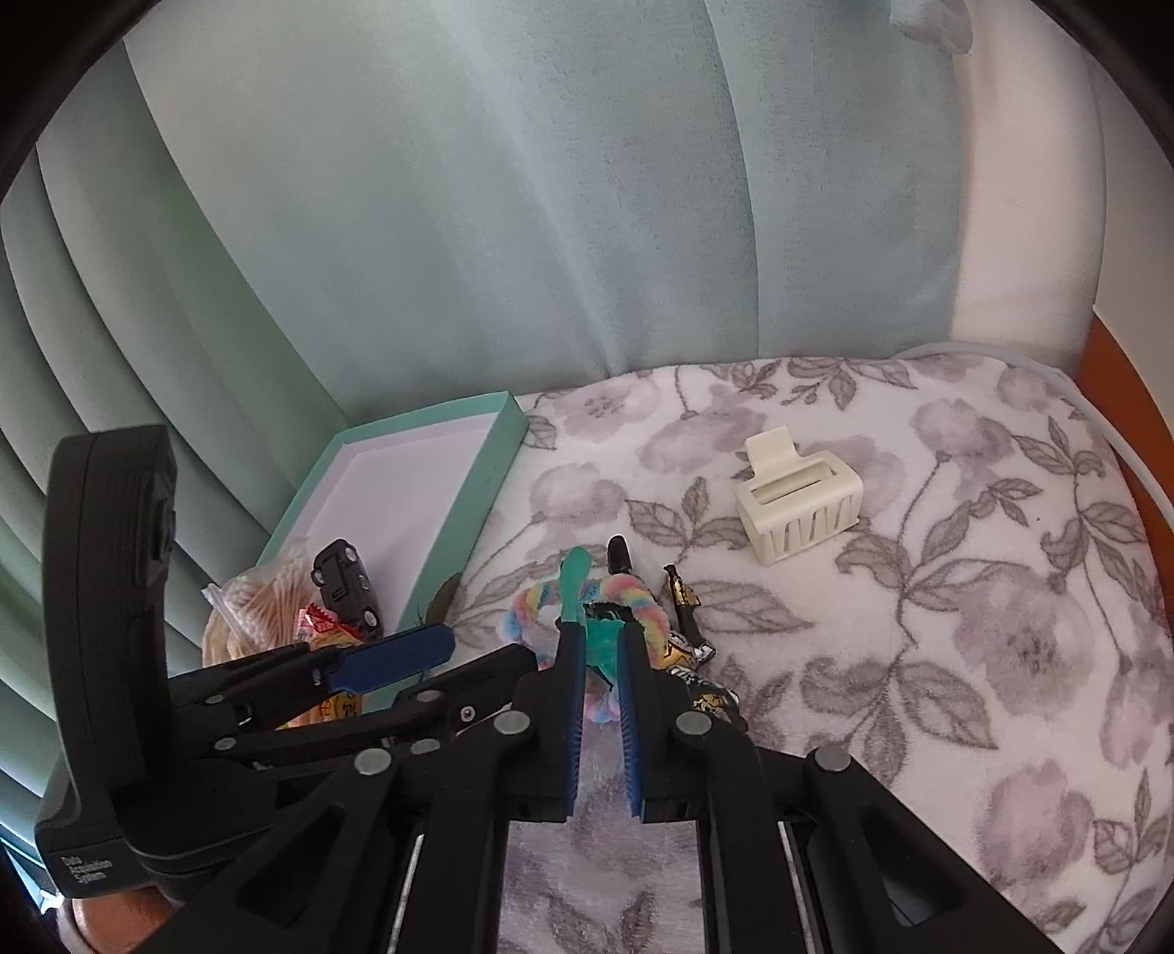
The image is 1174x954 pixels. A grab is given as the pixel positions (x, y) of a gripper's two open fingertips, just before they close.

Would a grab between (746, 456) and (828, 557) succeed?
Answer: Yes

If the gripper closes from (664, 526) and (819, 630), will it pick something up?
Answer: No

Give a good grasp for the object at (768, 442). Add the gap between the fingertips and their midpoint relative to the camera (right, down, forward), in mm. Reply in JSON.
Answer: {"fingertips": [[729, 460], [880, 545]], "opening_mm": 87, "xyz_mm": [93, -8, 190]}

